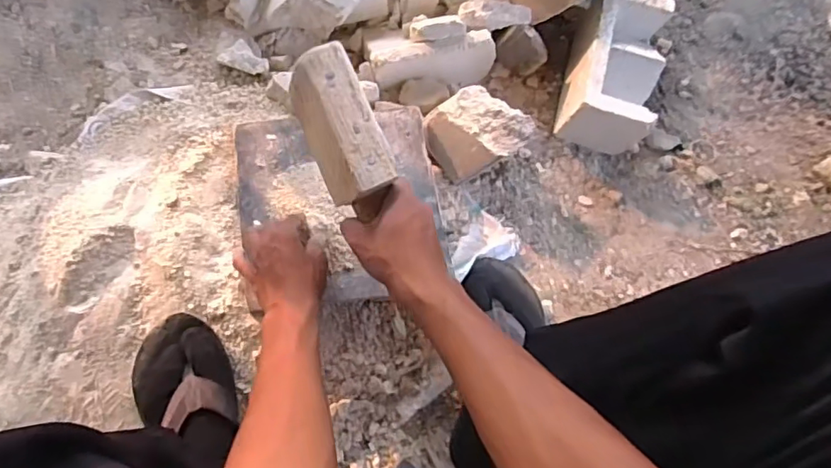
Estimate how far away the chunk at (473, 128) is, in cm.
73.8
